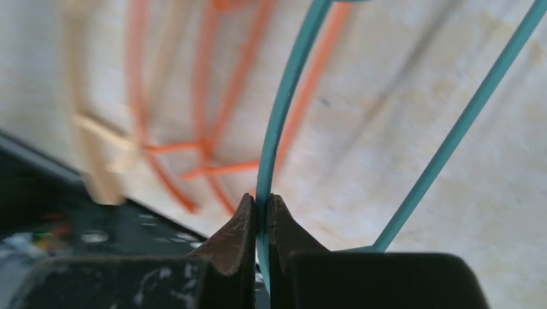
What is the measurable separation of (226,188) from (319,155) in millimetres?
92

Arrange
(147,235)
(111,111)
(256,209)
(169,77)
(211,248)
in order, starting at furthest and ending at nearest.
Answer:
(147,235), (111,111), (169,77), (256,209), (211,248)

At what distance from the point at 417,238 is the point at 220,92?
20.7 centimetres

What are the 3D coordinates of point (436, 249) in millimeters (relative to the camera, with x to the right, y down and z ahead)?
(135, 79, 244)

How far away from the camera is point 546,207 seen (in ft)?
0.719

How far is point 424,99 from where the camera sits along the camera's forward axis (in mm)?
222

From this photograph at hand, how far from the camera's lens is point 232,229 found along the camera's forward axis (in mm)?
95

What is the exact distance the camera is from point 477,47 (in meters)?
0.206

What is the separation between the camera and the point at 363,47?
0.732 feet

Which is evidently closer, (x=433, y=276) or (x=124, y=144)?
(x=433, y=276)

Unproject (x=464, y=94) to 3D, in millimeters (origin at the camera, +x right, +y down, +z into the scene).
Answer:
(138, -44, 215)

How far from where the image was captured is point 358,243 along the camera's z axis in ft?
0.856

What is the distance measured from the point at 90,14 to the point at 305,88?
0.206 m

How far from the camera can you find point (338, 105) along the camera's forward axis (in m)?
0.237

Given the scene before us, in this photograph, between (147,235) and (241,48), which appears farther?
(147,235)

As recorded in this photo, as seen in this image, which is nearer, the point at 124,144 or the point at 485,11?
the point at 485,11

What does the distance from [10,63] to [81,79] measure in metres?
0.086

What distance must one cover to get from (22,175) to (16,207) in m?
0.055

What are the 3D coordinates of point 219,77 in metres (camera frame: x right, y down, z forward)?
(-0.046, -0.065, 0.255)

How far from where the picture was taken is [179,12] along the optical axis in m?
0.248

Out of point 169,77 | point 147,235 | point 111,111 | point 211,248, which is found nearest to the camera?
point 211,248

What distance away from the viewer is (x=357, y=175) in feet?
0.810

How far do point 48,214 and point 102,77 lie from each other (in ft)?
0.524
